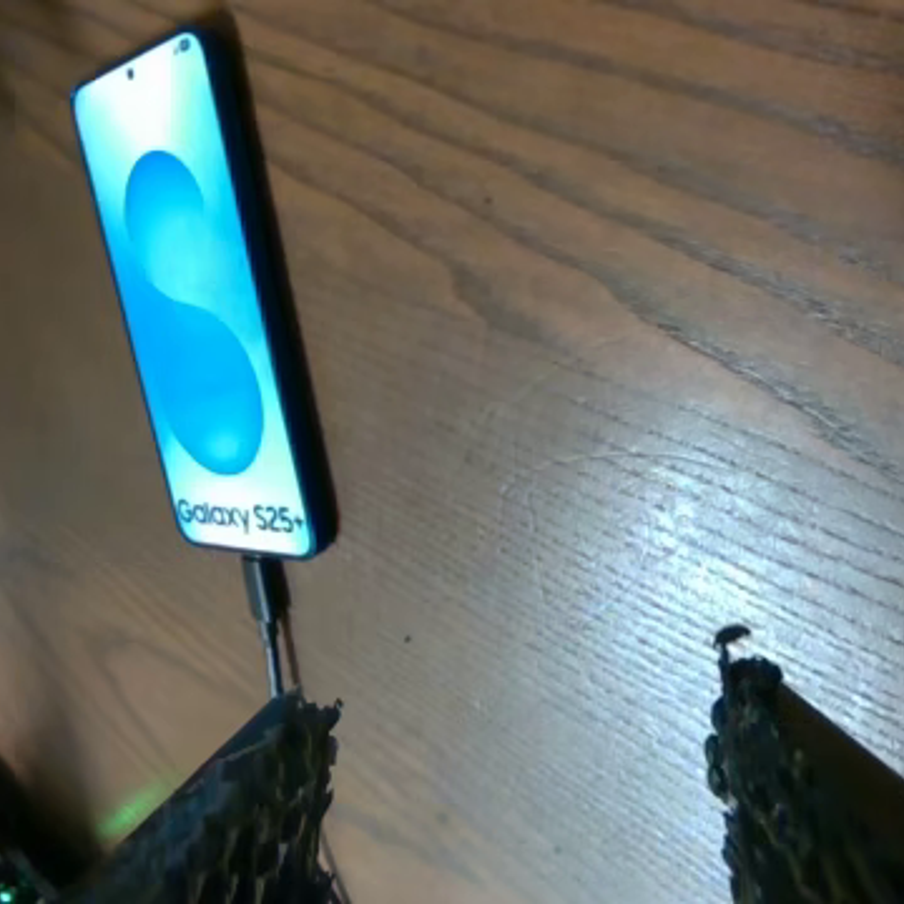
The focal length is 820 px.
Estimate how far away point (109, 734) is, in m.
0.392
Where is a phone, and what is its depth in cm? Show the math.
Pixel: (164, 124)
Edges: (148, 49), (265, 553)
Span in the image = √((265 - 148)² + (553 - 49)²) = 517 px
True span ≈ 15.3 cm
Distance from the camera = focal length × true span / span in the image = 820 × 15.3 / 517 = 24.3 cm
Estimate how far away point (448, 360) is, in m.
0.212
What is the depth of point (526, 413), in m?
0.203
